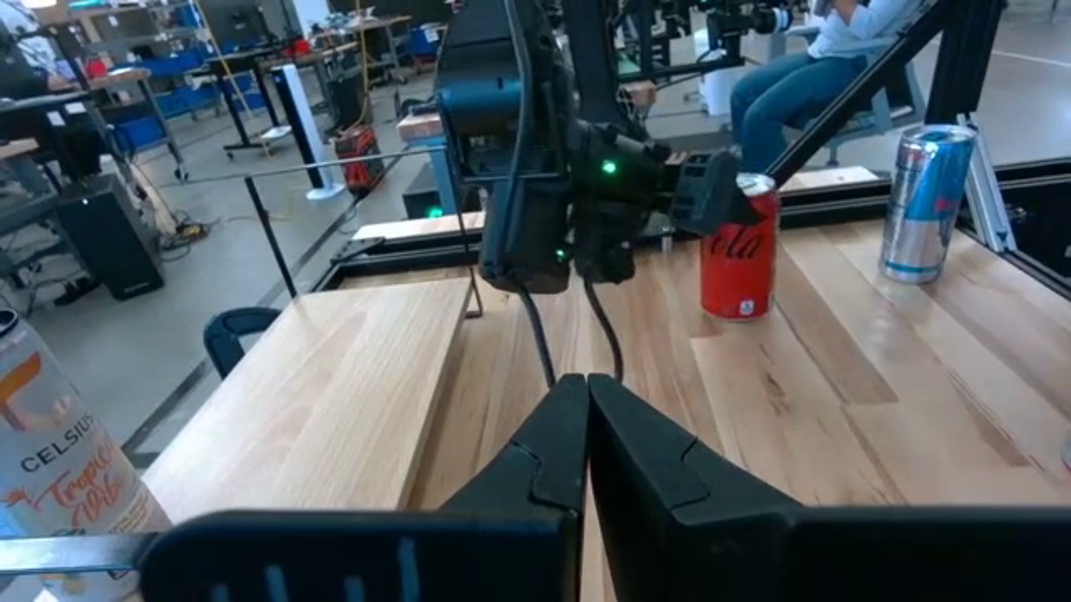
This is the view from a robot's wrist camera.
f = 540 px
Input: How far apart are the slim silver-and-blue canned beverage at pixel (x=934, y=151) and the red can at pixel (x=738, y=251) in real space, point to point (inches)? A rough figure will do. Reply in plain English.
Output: The estimated distance from the red can at pixel (x=738, y=251) to the slim silver-and-blue canned beverage at pixel (x=934, y=151) is 7 in.
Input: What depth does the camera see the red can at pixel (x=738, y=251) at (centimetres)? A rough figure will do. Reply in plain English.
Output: Along the camera's viewing axis, the red can at pixel (x=738, y=251) is 47 cm out.
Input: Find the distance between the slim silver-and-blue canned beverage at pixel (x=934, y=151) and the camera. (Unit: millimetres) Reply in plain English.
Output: The slim silver-and-blue canned beverage at pixel (x=934, y=151) is at a depth of 446 mm.
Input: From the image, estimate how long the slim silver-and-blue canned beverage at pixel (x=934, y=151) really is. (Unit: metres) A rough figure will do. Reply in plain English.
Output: Taking its longest dimension, the slim silver-and-blue canned beverage at pixel (x=934, y=151) measures about 0.14 m.
